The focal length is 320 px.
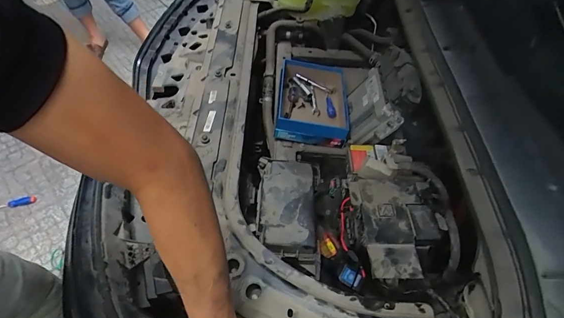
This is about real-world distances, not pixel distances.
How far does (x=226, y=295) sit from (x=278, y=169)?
0.34 m

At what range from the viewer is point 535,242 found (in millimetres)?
443

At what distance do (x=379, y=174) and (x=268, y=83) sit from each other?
42.9cm

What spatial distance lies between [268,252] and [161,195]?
0.28m

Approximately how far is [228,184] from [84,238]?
0.27 meters

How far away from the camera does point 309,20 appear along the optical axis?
0.93m

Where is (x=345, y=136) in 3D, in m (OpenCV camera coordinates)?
(0.146, -0.051, 0.754)

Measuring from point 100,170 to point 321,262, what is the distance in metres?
0.46

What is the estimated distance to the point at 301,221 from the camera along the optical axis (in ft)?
2.00

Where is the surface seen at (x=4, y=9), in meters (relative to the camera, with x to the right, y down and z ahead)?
(-0.165, -0.088, 0.190)

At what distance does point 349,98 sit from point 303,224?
1.171 ft

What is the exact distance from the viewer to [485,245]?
17.64 inches

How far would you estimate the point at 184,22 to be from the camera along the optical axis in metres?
1.06

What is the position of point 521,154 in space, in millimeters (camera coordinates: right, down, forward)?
(377, -7, 516)

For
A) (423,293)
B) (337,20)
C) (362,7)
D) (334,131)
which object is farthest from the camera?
(362,7)

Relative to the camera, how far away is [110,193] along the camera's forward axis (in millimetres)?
637

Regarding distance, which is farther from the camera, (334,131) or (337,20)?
(337,20)

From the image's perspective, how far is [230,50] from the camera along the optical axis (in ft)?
2.76

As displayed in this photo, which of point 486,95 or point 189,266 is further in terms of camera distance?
point 486,95

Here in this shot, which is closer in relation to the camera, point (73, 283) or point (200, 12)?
point (73, 283)

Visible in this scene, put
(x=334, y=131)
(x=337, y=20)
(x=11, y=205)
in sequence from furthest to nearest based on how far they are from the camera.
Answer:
(x=11, y=205) > (x=337, y=20) > (x=334, y=131)

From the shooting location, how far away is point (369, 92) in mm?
744

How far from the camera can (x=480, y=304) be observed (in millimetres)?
427
